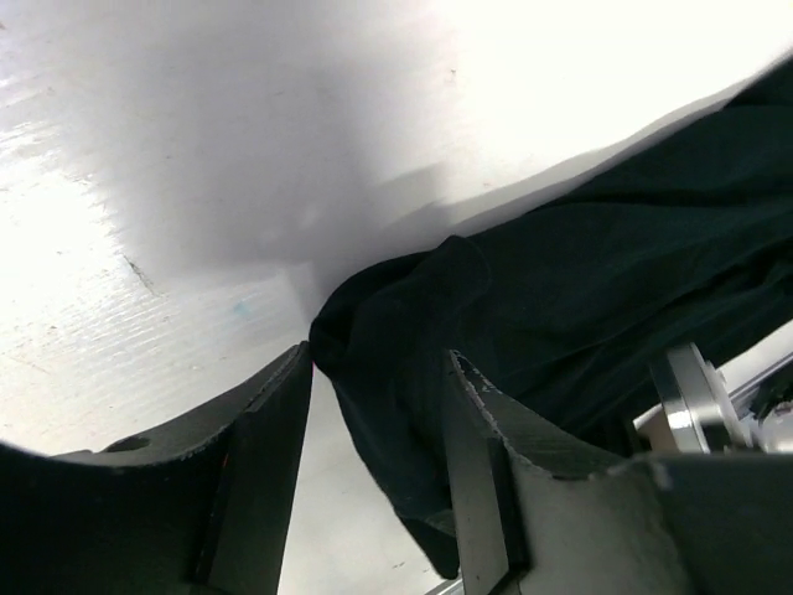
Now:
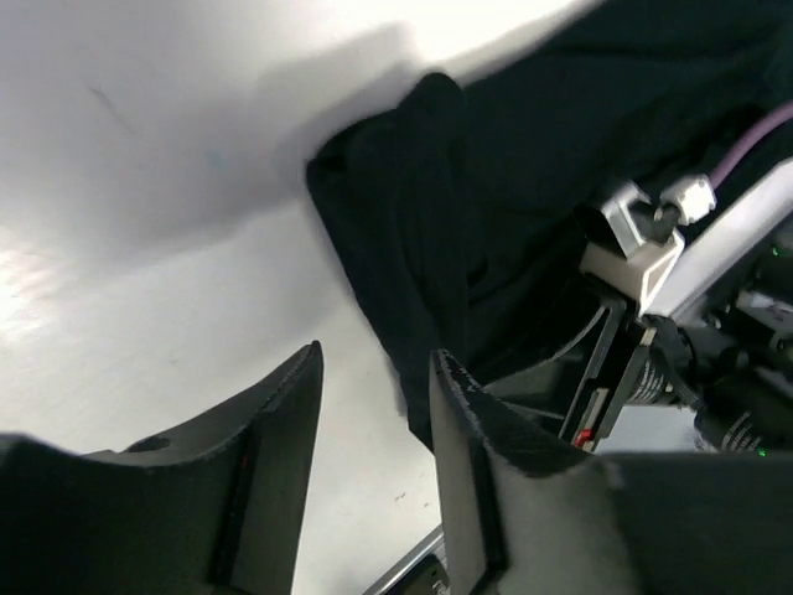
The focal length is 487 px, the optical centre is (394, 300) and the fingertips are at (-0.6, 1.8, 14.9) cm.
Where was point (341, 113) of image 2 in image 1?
[363, 257]
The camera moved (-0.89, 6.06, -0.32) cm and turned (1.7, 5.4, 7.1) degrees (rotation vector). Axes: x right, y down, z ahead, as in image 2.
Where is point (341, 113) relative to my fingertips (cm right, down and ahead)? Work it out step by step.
Match in image 1: (363, 257)
Lens distortion: small
Without the rotation = (363, 257) rotated by (-1.7, -5.4, -7.1) degrees = (312, 278)
Shift in y = 278 - 113 = 165 px
Pixels from centre = 278 - 300 = -22 px
Depth = (focal length * move down - pixels from centre * move ahead) / shift = (487 * 6.06 - (-22) * (-0.32)) / 165 = (2951.22 - 7.04) / 165 = 2944.18 / 165 = 17.8 cm
Right of the camera = (x - centre x) * depth / focal length = (341 - 394) * 17.8 / 487 = -1.9 cm
Down from the camera = (y - centre y) * depth / focal length = (113 - 300) * 17.8 / 487 = -6.8 cm
From the fingertips = (right, down, depth) - fingertips = (-1.9, -6.8, 17.8) - (-0.6, 1.8, 14.9) = (-1.3, -8.6, 2.9) cm
Between the fingers? no
